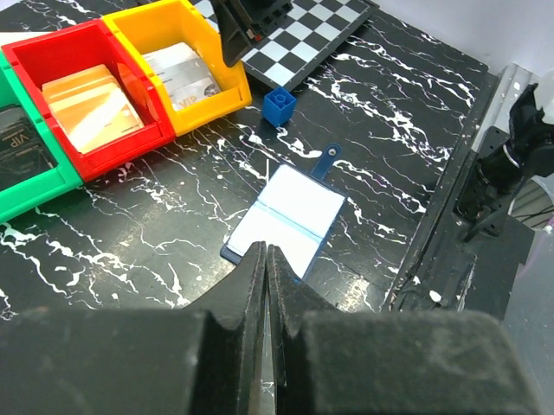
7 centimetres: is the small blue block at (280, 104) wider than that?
nope
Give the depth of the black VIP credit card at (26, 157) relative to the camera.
39.8 centimetres
